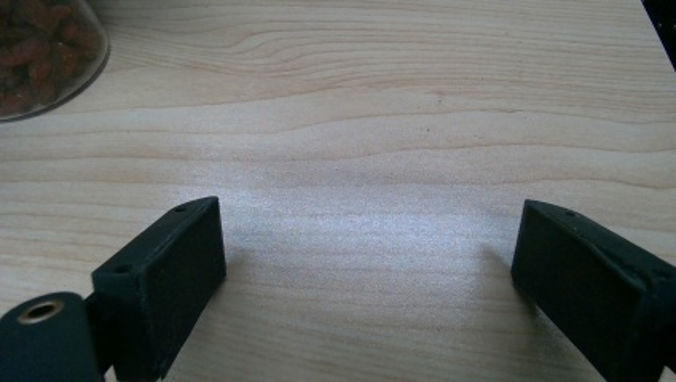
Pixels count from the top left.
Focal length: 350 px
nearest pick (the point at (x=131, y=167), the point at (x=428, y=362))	the point at (x=428, y=362)
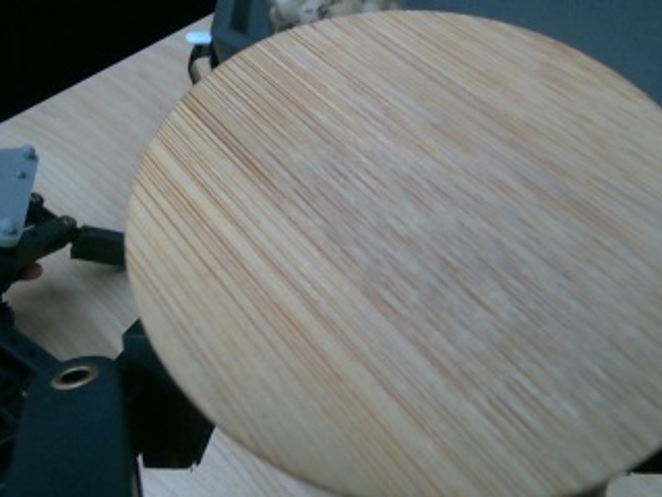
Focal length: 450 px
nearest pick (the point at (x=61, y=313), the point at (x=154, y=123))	the point at (x=61, y=313)
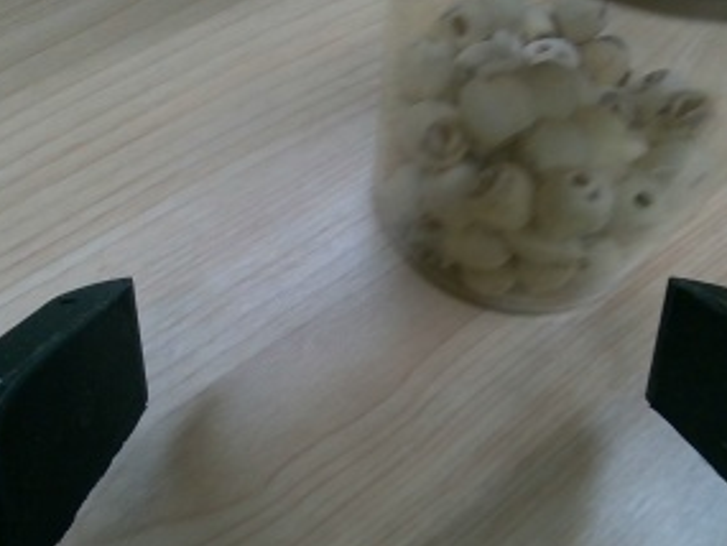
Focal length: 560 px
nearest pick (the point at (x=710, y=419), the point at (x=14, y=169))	the point at (x=710, y=419)
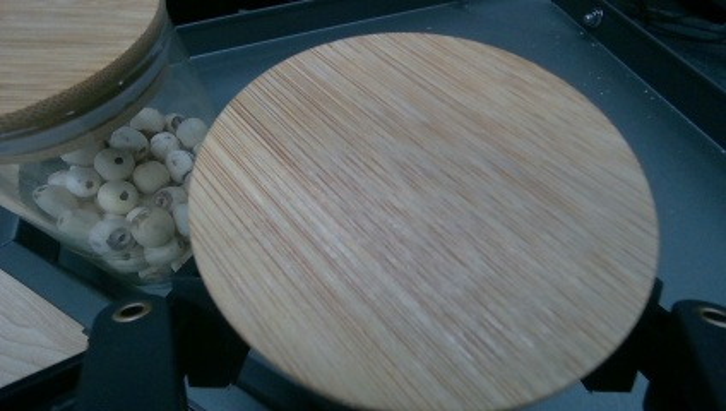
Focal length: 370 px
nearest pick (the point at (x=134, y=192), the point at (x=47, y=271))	the point at (x=134, y=192)
